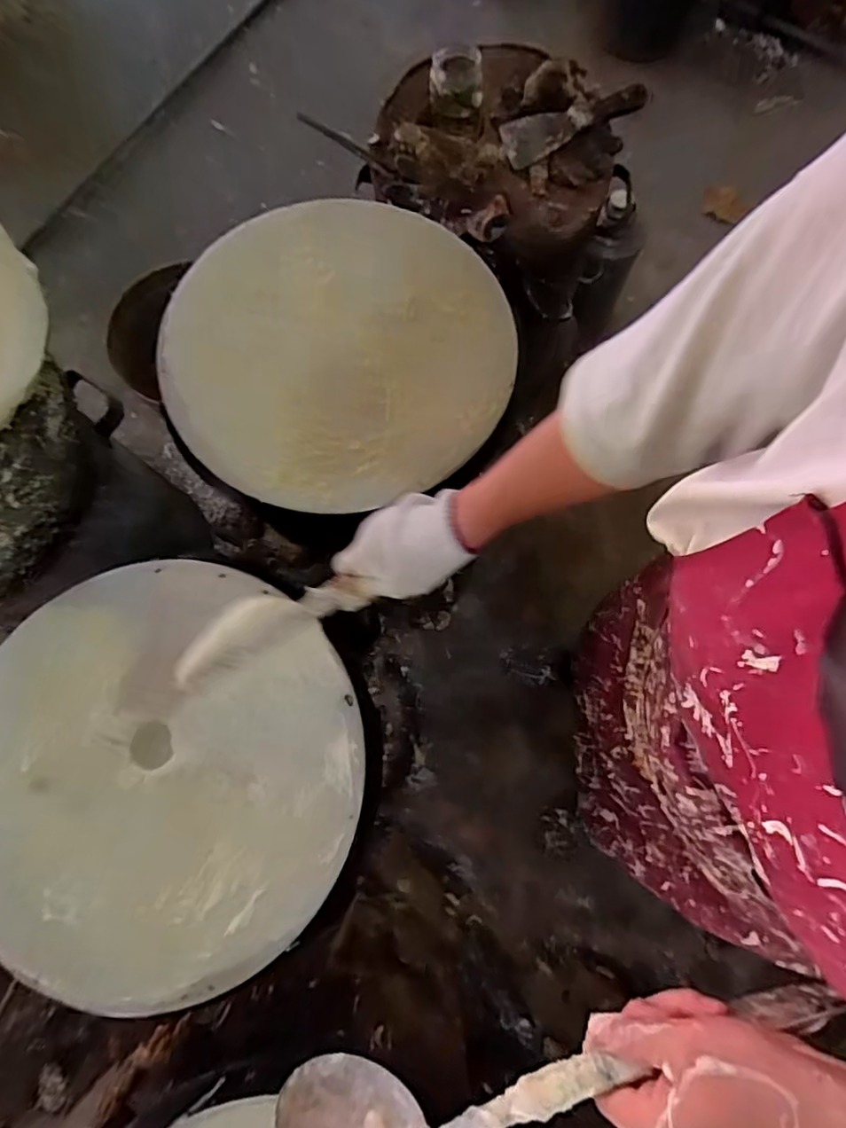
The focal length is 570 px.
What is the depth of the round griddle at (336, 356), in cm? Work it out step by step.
Opposite edges: (155, 356), (517, 356)
Physical span ≈ 40.7 cm
Span in the image = 517 - 155 = 362 px
Distance from the camera = focal length · physical span / span in the image = 570 · 40.7 / 362 = 64.1 cm
